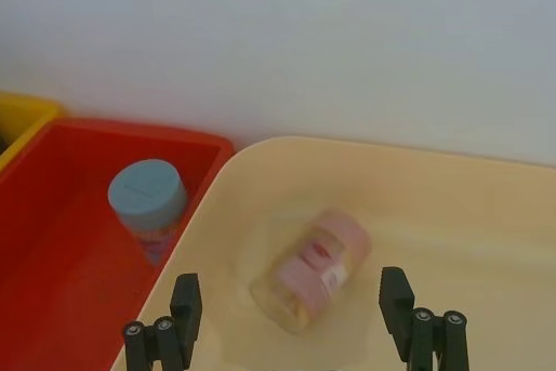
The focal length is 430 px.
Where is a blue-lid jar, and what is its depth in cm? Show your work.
Location: (147, 196)
Opposite edges: (126, 226), (182, 184)
Apparent span = √((182 - 126)² + (226 - 184)²) = 70 px
Physical span ≈ 4.7 cm
Distance from the camera = focal length · physical span / apparent span = 430 · 4.7 / 70 = 28.9 cm
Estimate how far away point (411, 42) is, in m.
0.24
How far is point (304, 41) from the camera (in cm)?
26.5
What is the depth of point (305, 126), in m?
0.32
